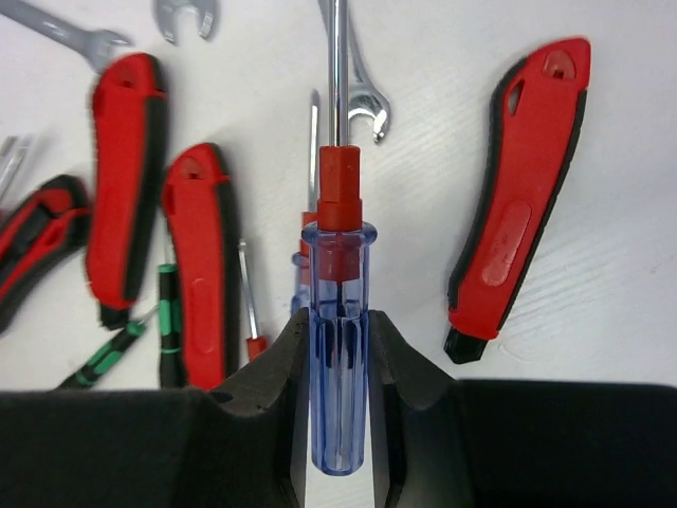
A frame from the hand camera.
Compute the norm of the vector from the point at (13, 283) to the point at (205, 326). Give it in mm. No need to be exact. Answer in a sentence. The direct distance between the point at (13, 283) and the point at (205, 326) works out to 128 millimetres.
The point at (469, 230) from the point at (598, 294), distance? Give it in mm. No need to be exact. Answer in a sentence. Measured in 3D, the distance from the point at (469, 230) to the point at (598, 294) is 71 millimetres.
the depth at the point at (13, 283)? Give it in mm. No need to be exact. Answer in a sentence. The estimated depth of the point at (13, 283) from the camera is 249 millimetres.
